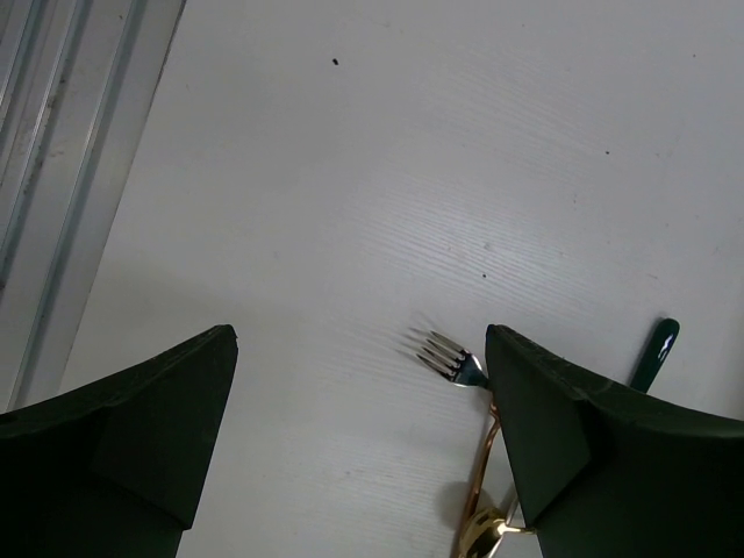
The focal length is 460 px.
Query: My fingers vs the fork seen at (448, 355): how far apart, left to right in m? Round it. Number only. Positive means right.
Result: +0.06
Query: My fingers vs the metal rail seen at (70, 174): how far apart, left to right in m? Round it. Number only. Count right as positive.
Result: -0.19
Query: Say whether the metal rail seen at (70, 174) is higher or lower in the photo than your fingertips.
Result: higher
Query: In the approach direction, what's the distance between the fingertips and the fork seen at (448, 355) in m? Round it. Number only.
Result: 0.09
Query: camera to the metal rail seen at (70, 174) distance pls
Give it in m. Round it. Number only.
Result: 0.29
